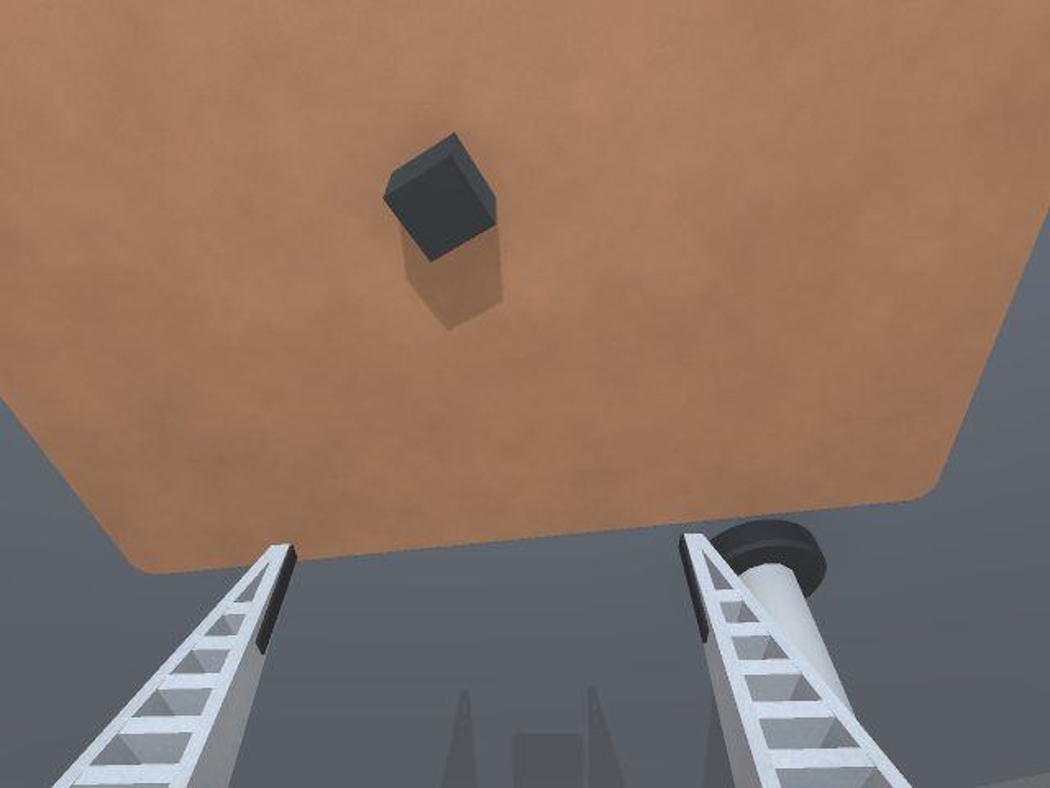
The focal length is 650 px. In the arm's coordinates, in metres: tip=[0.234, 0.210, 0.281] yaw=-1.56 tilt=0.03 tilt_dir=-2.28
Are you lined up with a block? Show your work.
Block: at (442, 197)
Going straight down, the gripper lands at: (491, 182)
Error right in the picture ≈ -0.020 m
Error up in the picture ≈ 0.007 m (as if seen from straight overhead; perspective puts the point's pixel below the landing spot)
Picture right, in the arm's axes = (cos(yaw), sin(yaw)) = (cos(-1.56), sin(-1.56)) = (0.011, -1.000)
Picture up, in the arm's axes = (-sin(yaw), cos(yaw)) = (1.000, 0.011)
Move = error right · picture right + error up · picture up = -0.020 · (0.011, -1.000) + 0.007 · (1.000, 0.011) = (0.007, 0.020) m
New position = tip + move = (0.234, 0.210) + (0.007, 0.020) = (0.241, 0.230) m
Distance to move = √(0.007² + 0.020²) = 0.021 m
Lined up (within 0.02 m)? 0.021 ≥ 0.02, so no
